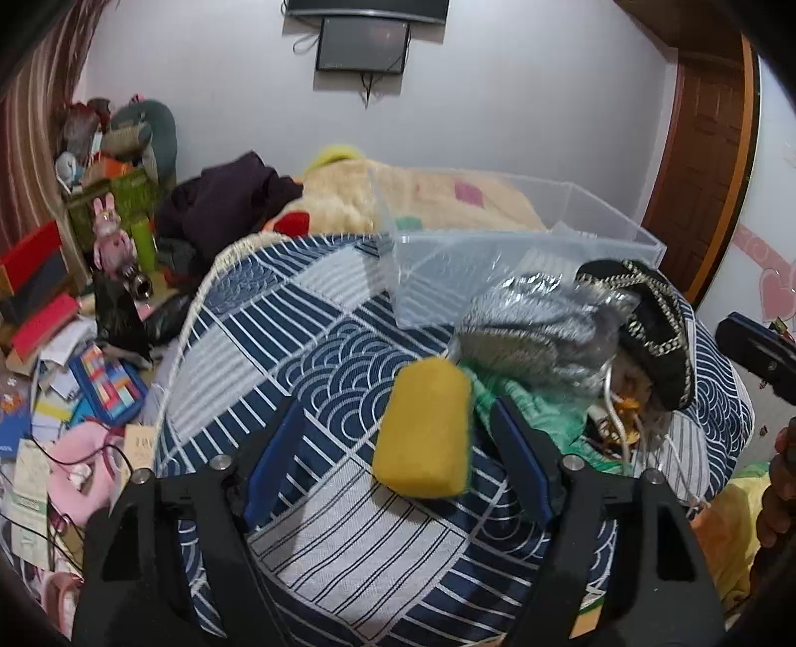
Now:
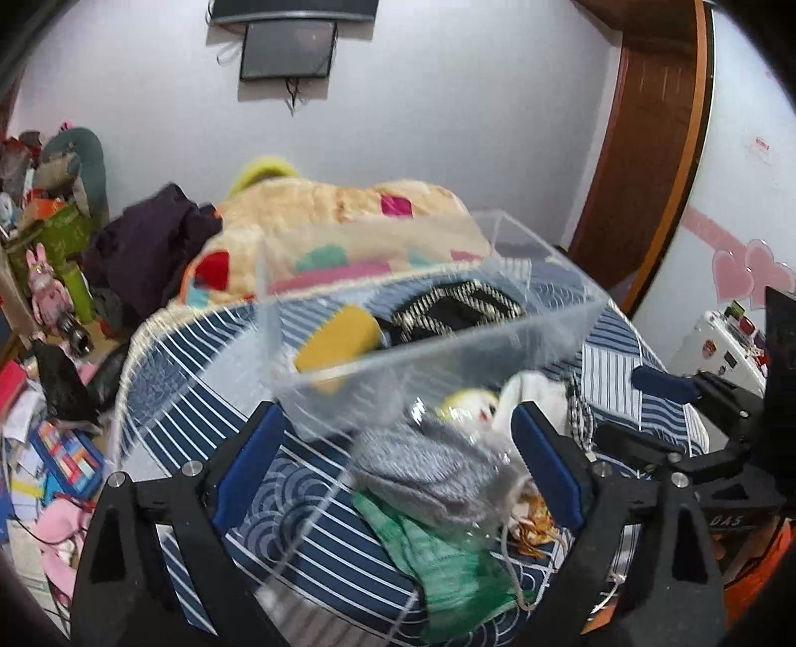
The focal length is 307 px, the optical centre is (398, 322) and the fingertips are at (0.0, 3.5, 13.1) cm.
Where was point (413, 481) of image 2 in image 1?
[526, 325]
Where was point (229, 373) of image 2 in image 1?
[325, 275]
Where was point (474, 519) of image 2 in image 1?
[578, 371]
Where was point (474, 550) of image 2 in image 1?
[571, 415]
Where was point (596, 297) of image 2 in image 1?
[658, 244]
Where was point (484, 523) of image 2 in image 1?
[584, 384]
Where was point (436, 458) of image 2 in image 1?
[544, 307]
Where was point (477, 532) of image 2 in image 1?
[578, 390]
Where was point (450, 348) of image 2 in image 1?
[538, 243]
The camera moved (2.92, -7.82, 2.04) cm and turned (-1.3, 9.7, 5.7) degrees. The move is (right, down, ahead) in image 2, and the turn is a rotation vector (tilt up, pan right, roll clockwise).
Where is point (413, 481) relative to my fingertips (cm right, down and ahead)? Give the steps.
In image 1: (526, 325)
Lens distortion: too large to triangulate
Depth by eye ~ 12.4 cm
Right of the camera ~ 0.6 cm
Down from the camera ~ 7.2 cm
From the fingertips = (right, down, depth) - fingertips = (0.6, 7.2, 12.4) - (0.0, 3.5, 13.1) = (0.6, 3.7, -0.7) cm
Is that point where the fingertips would close? no
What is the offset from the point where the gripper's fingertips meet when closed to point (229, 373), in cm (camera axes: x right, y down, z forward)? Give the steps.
In image 1: (325, 275)
Lens distortion: too large to triangulate
Depth by eye ~ 21.9 cm
Right of the camera ~ -13.7 cm
Down from the camera ~ 4.2 cm
From the fingertips = (right, down, depth) - fingertips = (-13.7, 4.2, 21.9) - (0.0, 3.5, 13.1) = (-13.7, 0.7, 8.8) cm
Is that point where the fingertips would close? no
